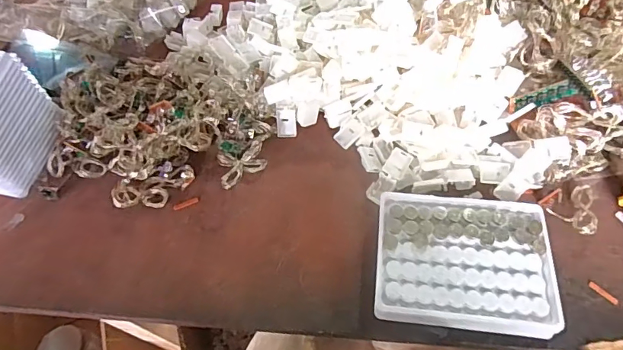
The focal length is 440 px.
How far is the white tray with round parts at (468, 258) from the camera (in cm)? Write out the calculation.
Opposite edges: (376, 268), (555, 268)
Real size ≈ 14.1 cm
Size in the image = 555 − 376 = 179 px
Depth = focal length × real size / size in the image = 440 × 14.1 / 179 = 34.7 cm
